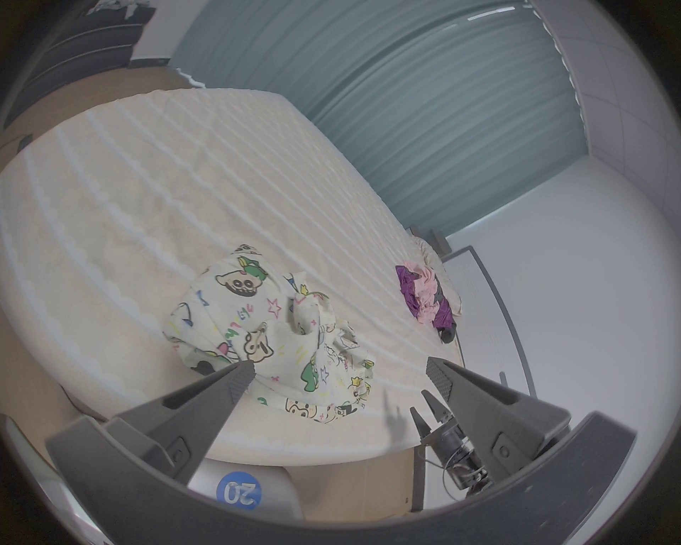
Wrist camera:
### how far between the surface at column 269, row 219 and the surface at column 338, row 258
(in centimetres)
Around 20.6 centimetres.

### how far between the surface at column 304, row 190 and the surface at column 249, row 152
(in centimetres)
Around 19.0 centimetres.

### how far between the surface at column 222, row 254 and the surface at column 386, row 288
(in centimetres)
Around 52.8 centimetres.

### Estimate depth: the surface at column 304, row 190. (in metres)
That's 0.515 metres.

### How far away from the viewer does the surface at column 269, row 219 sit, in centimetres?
Looks like 35.1 centimetres.

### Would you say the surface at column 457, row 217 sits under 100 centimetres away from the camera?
no

